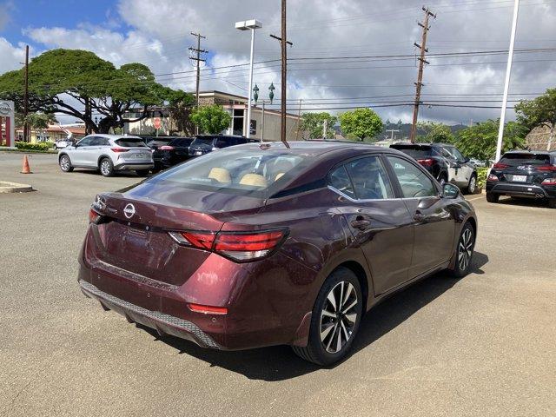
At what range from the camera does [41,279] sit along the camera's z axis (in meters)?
4.99

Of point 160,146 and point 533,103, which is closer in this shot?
point 160,146

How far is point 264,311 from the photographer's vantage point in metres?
2.89

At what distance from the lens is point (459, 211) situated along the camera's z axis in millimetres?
5301

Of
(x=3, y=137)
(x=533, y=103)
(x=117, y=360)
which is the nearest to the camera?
(x=117, y=360)

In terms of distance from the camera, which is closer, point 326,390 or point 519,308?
point 326,390

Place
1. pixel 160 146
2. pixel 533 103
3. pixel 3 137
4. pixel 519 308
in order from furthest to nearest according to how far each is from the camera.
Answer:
1. pixel 533 103
2. pixel 3 137
3. pixel 160 146
4. pixel 519 308

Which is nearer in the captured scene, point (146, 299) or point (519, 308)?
point (146, 299)

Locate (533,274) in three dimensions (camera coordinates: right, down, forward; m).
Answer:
(3.27, 0.84, 6.04)

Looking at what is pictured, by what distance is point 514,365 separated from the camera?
11.6ft

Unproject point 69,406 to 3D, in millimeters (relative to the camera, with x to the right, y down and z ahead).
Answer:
(-1237, 1175, 2809)

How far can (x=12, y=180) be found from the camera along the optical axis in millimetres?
15094

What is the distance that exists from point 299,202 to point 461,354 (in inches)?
70.6

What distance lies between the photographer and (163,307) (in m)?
2.94

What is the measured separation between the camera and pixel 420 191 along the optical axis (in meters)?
4.72

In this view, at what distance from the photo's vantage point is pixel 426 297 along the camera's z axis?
4969 millimetres

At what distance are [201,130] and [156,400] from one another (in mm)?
59306

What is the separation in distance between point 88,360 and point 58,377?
0.25 m

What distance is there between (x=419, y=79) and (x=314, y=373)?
33.3 m

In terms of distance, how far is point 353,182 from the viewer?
3.79 meters

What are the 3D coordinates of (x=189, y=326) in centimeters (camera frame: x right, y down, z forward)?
(-53, 71, 286)

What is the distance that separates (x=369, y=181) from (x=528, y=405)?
1.96 m

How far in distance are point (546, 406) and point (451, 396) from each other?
0.58 metres
